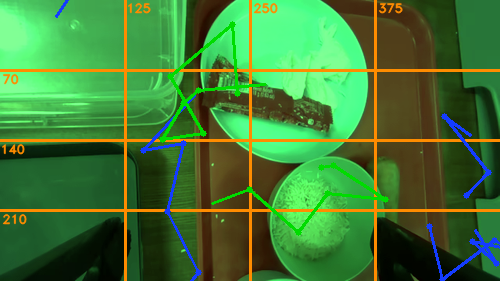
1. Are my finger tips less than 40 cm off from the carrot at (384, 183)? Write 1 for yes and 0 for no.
1
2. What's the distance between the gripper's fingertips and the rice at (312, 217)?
About 18.5 cm
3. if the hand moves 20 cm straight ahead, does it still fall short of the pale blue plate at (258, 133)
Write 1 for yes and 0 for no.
0
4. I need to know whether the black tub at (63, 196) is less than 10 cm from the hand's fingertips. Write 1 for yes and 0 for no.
0
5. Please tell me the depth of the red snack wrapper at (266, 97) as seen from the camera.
About 24.6 cm
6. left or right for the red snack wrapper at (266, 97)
Right
